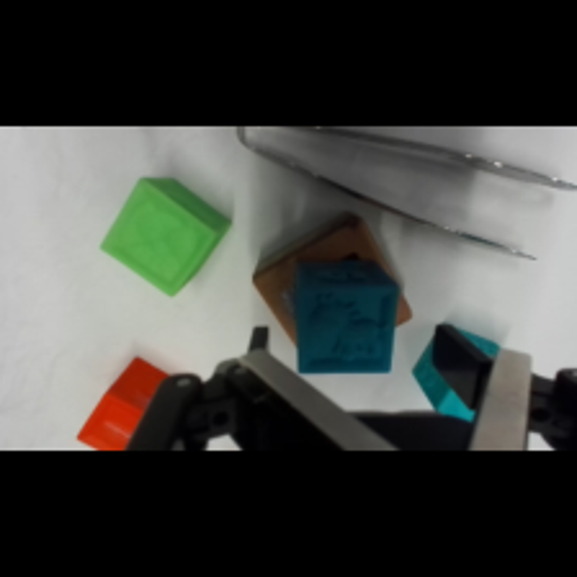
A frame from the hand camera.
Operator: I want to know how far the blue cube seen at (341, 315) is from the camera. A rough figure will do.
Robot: 17 centimetres
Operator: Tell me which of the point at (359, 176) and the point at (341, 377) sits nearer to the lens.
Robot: the point at (359, 176)
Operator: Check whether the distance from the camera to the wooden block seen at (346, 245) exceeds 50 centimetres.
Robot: no
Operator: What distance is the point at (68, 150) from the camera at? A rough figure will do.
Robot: 23 centimetres
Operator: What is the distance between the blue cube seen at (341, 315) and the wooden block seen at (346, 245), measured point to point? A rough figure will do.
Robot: 6 centimetres
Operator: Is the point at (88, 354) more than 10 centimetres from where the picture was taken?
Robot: yes
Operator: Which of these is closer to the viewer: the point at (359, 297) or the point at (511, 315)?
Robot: the point at (359, 297)
